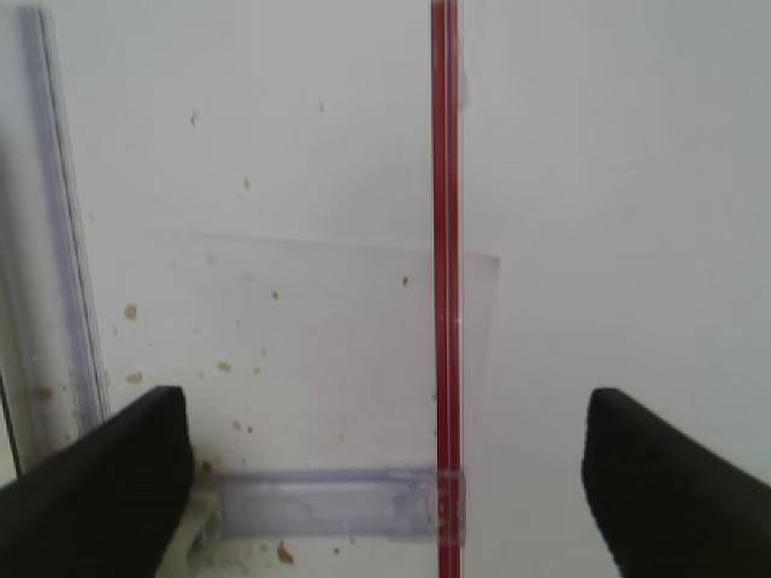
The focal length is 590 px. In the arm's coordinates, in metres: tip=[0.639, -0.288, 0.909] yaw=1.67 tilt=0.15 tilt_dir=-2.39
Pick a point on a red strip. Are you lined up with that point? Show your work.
Red strip: pixel (446, 273)
Going straight down, the gripper lands at: (415, 264)
Gap right in the image ≈ 0.014 m
Gap up in the image ≈ -0.004 m
Image right, in the arm's axes = (cos(yaw), sin(yaw)) = (cos(1.67), sin(1.67)) = (-0.099, 0.995)
Image up, in the arm's axes = (-sin(yaw), cos(yaw)) = (-0.995, -0.099)
Move = gap right × image right + gap up × image up = 0.014 × (-0.099, 0.995) + (-0.004) × (-0.995, -0.099) = (0.003, 0.014) m
New position = tip + move = (0.639, -0.288) + (0.003, 0.014) = (0.642, -0.274) m
Length of the move = √(0.003² + 0.014²) = 0.014 m
Lined up (within 0.02 m)? 0.014 < 0.02, so yes
